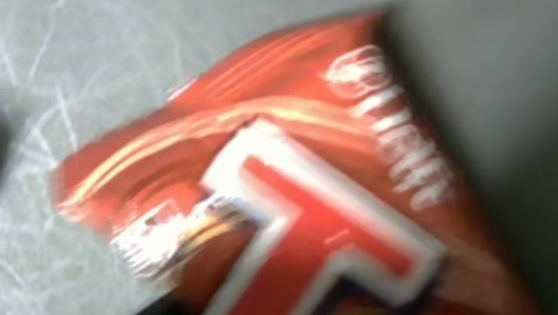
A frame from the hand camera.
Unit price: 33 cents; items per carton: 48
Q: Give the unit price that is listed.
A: 33 cents
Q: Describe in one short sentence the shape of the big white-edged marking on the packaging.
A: It is shaped like a tilted capital letter T.
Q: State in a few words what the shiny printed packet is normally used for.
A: Holding packaged goods, likely snacks
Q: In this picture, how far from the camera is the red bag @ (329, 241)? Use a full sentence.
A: The camera depth at the red bag @ (329, 241) is 80 millimeters.
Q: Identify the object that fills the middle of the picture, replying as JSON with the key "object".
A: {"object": "shiny packet"}
